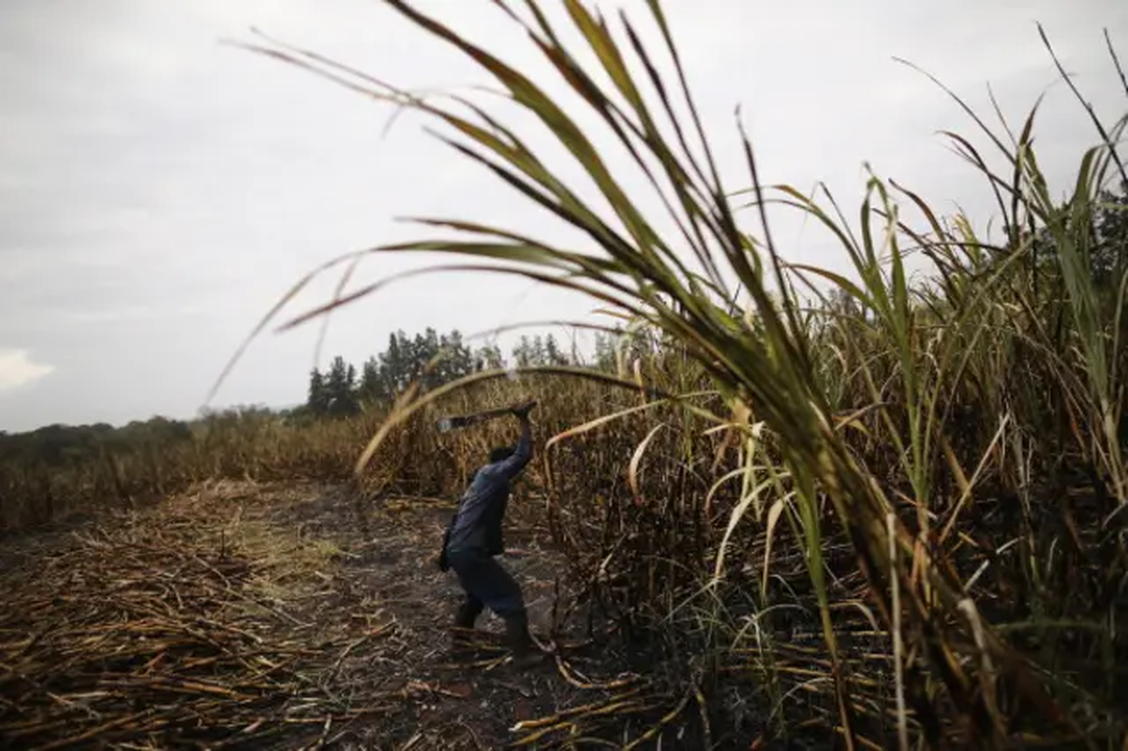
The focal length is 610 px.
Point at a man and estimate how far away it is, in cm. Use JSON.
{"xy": [489, 543], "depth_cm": 425.3}
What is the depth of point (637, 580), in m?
3.62
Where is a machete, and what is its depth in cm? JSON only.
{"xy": [478, 416], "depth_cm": 412.8}
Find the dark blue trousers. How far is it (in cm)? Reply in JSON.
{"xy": [485, 584], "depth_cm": 407.0}
